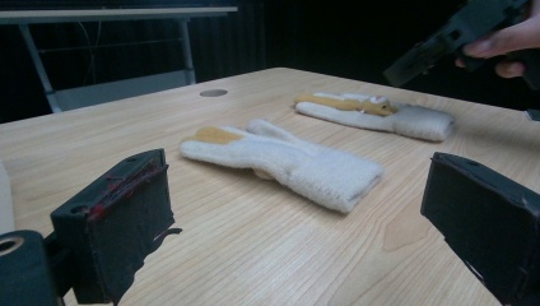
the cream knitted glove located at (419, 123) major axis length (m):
0.19
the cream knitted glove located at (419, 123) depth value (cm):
31
